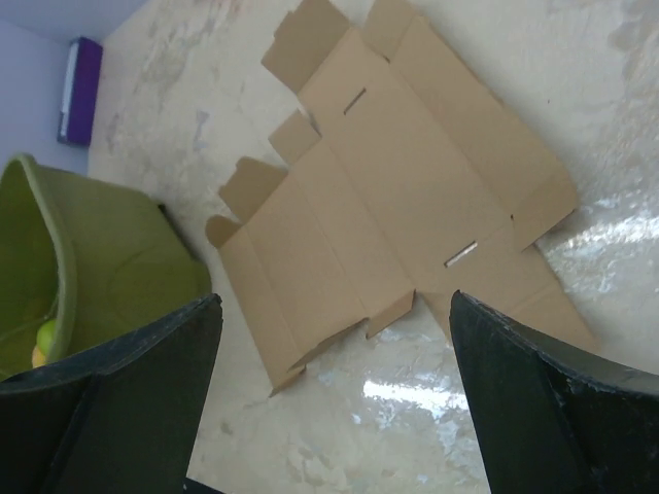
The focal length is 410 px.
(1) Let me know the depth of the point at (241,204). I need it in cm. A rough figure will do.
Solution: About 44cm
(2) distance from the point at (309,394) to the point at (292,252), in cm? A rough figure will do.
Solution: About 14cm
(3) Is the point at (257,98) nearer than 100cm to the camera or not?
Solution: Yes
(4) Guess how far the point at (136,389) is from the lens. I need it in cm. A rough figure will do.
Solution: About 9cm
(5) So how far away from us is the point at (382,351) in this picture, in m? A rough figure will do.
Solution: About 0.34m
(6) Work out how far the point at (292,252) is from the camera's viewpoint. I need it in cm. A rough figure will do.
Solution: About 41cm
